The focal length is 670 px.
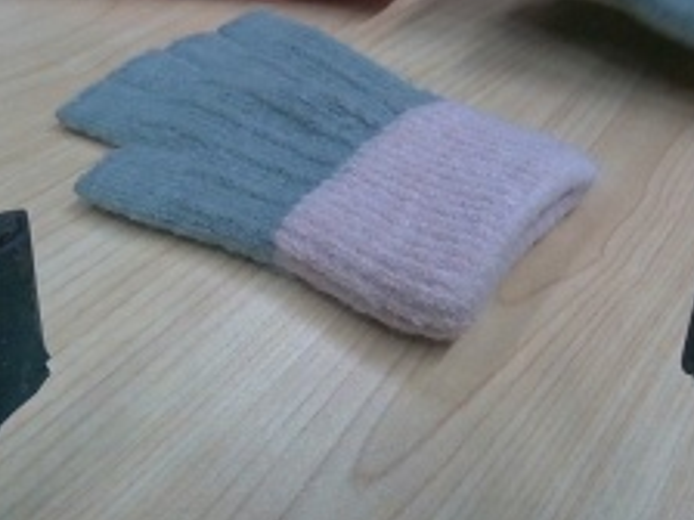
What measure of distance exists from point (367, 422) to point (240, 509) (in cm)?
3.1

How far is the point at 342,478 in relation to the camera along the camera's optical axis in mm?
136

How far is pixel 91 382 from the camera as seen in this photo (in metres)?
0.149

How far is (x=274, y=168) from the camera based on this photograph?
0.616 feet

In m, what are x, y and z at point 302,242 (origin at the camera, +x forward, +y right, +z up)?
(0.166, -0.011, 0.004)

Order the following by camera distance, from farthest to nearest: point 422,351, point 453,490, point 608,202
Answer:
point 608,202 > point 422,351 > point 453,490

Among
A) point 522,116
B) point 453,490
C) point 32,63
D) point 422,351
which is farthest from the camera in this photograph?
point 32,63

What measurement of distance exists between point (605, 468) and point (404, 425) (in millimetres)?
40

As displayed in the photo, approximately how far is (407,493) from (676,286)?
91 millimetres

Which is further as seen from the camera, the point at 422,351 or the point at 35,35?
the point at 35,35

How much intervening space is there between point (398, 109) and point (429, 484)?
0.116m

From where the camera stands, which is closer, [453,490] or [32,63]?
[453,490]

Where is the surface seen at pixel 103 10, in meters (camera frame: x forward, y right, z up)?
(0.286, -0.108, 0.111)

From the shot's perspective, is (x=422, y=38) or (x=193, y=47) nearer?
(x=193, y=47)

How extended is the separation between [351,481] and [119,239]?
9.3 cm

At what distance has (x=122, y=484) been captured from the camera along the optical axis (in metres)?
0.133

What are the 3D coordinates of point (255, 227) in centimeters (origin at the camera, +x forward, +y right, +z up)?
(17.1, -2.4, 0.8)

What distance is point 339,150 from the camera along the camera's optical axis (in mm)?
192

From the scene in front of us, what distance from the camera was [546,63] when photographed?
0.843 ft

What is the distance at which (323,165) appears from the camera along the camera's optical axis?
0.611 ft

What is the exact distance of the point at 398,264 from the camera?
15.7 cm

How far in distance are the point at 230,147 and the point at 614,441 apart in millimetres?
125

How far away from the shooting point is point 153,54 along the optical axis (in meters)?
0.238
